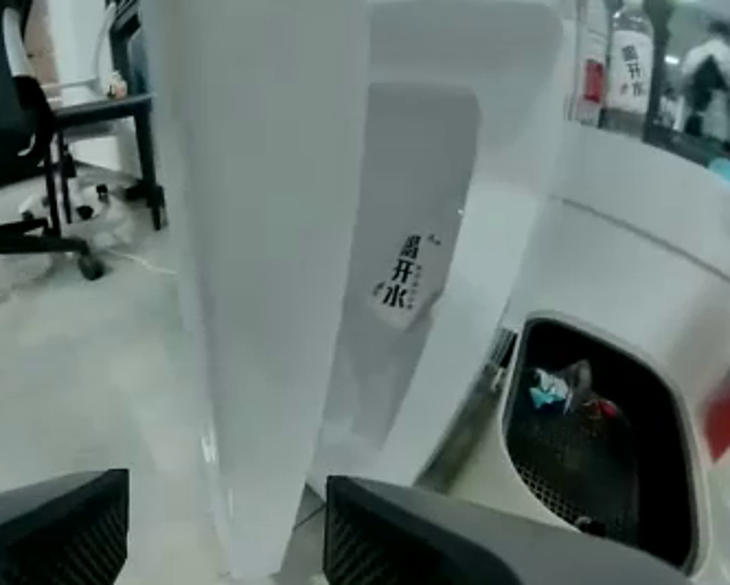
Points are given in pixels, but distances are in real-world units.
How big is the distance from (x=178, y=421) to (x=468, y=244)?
37.8 cm

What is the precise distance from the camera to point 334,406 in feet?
1.060

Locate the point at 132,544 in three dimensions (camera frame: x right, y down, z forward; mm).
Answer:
(-202, 252, 214)

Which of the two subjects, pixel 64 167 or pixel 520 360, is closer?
pixel 520 360

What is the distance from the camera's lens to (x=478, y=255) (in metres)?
0.201

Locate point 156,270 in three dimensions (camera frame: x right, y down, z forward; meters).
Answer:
(-0.486, -0.062, 0.683)

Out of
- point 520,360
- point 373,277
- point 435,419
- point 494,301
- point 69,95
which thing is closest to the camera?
point 494,301

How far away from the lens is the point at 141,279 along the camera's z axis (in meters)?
0.638

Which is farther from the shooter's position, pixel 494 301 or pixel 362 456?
pixel 362 456

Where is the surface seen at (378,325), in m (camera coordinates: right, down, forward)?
(0.014, 0.033, 0.349)

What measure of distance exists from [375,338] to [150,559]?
1.041ft

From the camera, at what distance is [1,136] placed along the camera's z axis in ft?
1.041

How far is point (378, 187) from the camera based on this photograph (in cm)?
33.6

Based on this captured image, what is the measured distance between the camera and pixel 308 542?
27.8cm

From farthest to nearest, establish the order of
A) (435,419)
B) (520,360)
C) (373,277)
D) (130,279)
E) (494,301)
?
(130,279), (373,277), (520,360), (435,419), (494,301)

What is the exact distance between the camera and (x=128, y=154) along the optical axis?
1225 mm

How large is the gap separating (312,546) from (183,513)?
0.137 metres

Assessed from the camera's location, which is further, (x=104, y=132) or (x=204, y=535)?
(x=104, y=132)

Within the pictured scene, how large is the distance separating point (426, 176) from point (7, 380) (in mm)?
643

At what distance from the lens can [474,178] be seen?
0.187 metres

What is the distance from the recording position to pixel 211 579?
218 mm

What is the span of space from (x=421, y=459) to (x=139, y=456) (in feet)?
1.018

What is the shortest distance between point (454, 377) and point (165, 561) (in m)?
0.303
